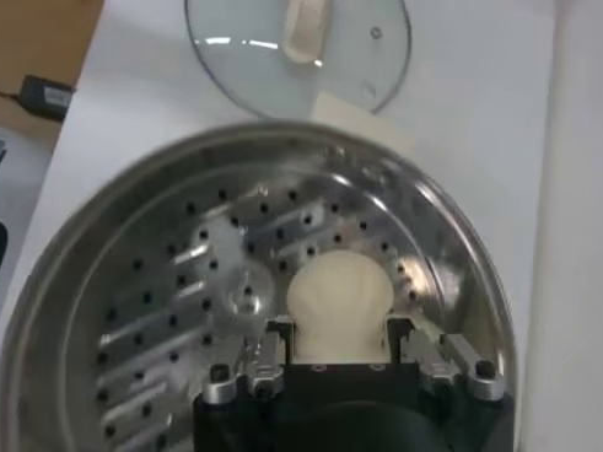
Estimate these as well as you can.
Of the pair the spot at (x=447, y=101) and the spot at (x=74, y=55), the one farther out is the spot at (x=74, y=55).
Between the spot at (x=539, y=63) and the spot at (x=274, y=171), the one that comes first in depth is the spot at (x=274, y=171).
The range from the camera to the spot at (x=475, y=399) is 14 cm.
